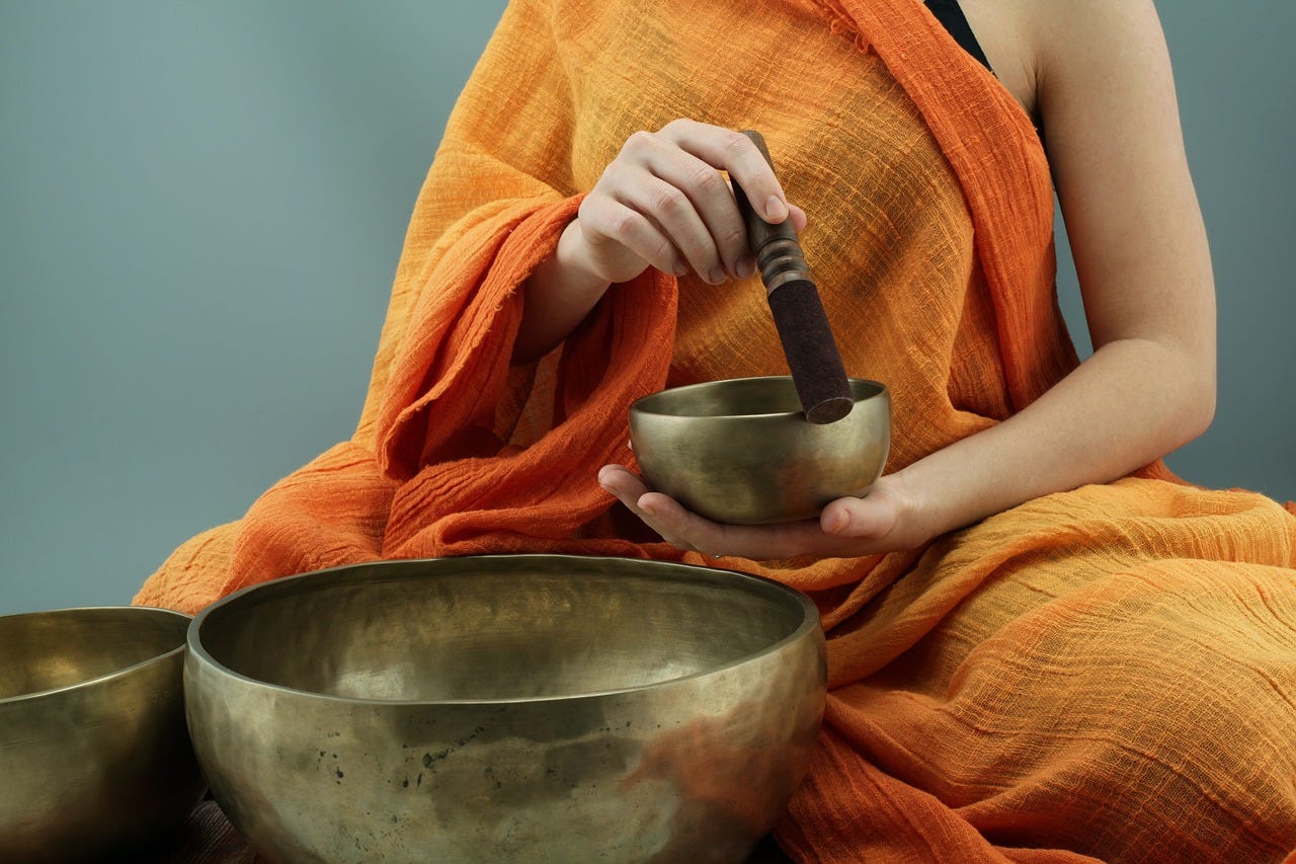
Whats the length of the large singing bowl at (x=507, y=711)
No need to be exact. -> Approx. 29 centimetres
